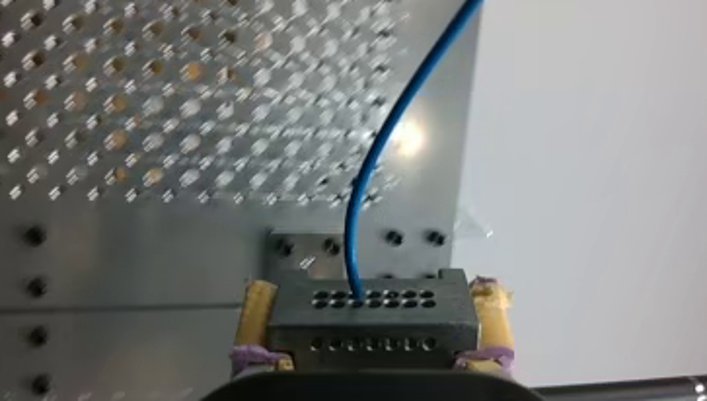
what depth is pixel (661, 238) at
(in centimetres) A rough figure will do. 44
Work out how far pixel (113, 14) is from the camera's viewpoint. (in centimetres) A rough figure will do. 32
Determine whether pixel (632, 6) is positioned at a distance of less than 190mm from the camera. no
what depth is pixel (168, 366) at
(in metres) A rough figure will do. 0.37
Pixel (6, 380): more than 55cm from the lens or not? no
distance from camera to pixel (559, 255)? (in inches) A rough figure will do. 17
